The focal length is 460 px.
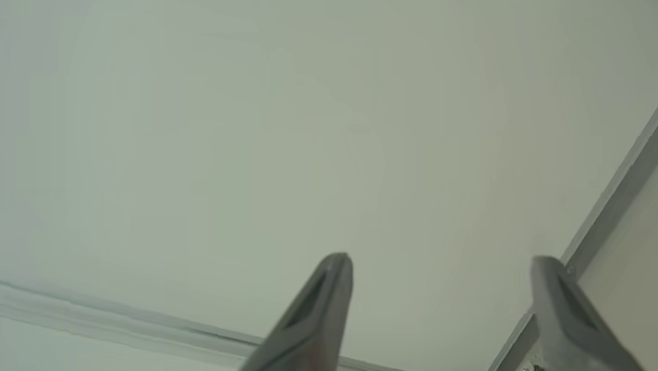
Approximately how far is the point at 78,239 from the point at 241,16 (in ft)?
1.93

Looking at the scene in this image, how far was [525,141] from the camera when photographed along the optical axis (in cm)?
76.8

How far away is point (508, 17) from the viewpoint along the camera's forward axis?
68.9 centimetres

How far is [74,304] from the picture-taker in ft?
3.55

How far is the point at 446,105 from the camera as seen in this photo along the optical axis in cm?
76.9

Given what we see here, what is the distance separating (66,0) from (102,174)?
0.30 metres

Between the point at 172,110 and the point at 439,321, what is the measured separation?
2.249ft

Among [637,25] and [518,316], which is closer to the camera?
[637,25]

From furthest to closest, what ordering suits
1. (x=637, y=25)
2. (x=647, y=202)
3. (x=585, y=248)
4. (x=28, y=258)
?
(x=28, y=258) → (x=585, y=248) → (x=647, y=202) → (x=637, y=25)

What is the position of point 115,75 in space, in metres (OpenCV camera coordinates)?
(-0.344, -0.178, 0.847)

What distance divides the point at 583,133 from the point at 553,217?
0.581 ft

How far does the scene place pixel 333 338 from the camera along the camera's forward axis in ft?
0.31

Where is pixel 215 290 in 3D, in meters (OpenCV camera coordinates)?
(-0.242, 0.233, 1.043)

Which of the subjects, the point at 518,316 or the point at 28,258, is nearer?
the point at 518,316

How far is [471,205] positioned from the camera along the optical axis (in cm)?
84.6

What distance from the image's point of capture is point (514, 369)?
1.04m

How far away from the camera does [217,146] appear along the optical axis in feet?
2.88

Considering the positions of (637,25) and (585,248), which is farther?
(585,248)

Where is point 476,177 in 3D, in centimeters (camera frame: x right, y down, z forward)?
(27.4, -1.7, 81.7)

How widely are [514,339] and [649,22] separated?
0.71 metres

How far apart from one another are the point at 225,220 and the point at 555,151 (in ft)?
2.12

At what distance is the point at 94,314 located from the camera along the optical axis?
104.9cm

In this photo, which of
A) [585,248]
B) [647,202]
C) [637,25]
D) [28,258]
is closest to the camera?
[637,25]
